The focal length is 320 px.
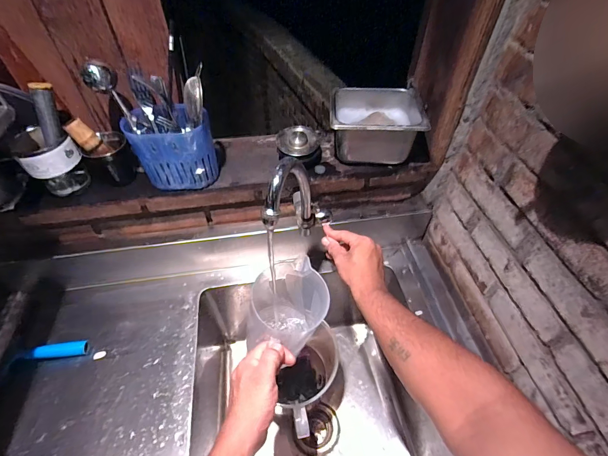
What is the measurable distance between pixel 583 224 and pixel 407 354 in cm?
27.6

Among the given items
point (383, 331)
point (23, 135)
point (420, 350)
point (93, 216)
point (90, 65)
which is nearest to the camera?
point (420, 350)

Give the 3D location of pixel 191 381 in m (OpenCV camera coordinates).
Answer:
(-0.210, 0.286, 0.604)

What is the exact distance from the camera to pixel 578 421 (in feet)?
1.414

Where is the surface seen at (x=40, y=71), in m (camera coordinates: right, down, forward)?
(-0.427, -0.253, 0.525)

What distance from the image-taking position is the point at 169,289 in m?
0.744

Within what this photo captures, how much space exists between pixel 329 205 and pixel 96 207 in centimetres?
47.0

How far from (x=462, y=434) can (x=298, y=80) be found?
1.757 m

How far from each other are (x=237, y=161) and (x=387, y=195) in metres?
0.342

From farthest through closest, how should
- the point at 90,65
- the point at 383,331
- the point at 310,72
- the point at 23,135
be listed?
the point at 310,72
the point at 23,135
the point at 90,65
the point at 383,331

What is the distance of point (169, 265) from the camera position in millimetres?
762

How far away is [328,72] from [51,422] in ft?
5.720

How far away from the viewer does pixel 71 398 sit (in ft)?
1.932

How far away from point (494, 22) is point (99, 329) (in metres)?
0.894

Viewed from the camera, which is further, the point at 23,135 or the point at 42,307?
the point at 42,307

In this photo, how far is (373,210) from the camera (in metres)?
0.743

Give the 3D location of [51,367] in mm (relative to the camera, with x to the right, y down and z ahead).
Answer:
(-481, 266, 616)

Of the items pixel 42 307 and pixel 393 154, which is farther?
pixel 42 307

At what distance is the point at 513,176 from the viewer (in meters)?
0.500

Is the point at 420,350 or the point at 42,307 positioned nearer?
the point at 420,350

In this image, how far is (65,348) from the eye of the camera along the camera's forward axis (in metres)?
0.626

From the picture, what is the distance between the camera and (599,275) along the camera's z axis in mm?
385

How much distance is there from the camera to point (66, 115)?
0.585 metres
